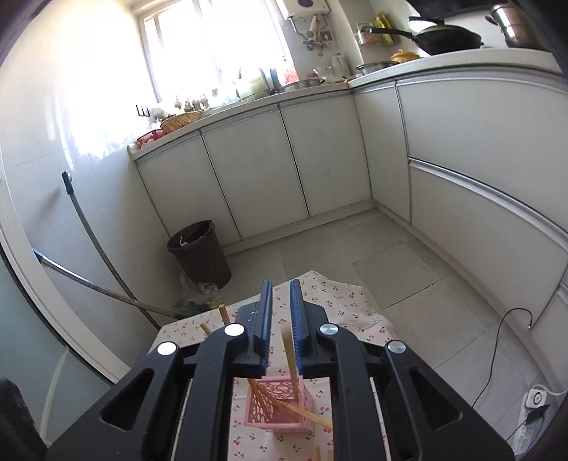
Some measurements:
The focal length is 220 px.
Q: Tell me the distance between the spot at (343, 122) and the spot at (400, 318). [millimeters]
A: About 952 millimeters.
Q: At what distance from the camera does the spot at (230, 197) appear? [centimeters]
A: About 110.9 centimeters.
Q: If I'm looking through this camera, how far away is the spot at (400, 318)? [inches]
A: About 24.3 inches.
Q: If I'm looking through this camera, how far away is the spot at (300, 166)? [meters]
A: About 1.086 meters.
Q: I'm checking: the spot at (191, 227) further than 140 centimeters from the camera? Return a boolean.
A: False
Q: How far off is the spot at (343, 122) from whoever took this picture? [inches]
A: About 39.3 inches.
